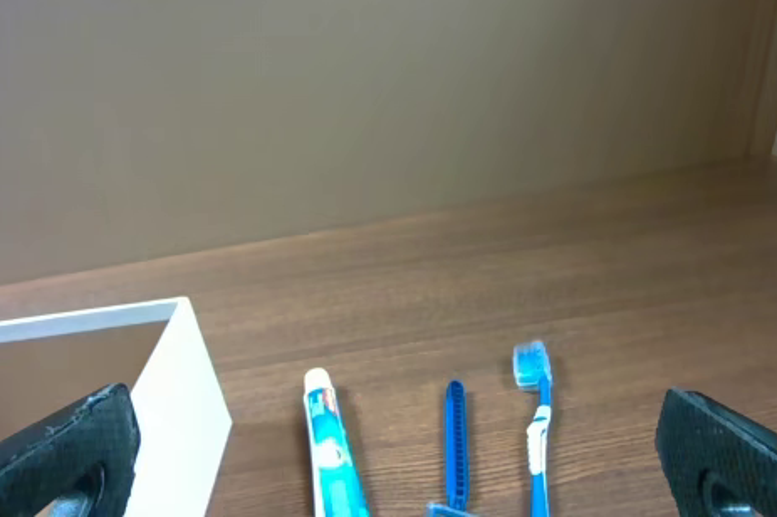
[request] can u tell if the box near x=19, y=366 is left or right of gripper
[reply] left
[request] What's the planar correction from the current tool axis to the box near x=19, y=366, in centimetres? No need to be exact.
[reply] left by 24cm and down by 15cm
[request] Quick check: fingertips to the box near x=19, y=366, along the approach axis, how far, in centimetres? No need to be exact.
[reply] 18cm
